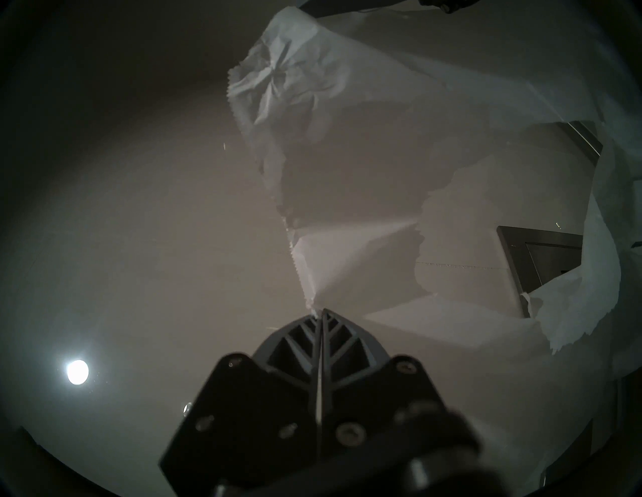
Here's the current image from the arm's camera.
Query: Tell me if the point at 530,296 is beyond 0.09 m from the camera.
Result: Yes
Query: I'd like the distance from the camera to the point at 481,238. [metres] A rough figure will do.
Result: 0.27 m
Query: The point at 424,315 to the point at 215,322, how far? [metres] A rough figure will do.
Result: 0.20 m
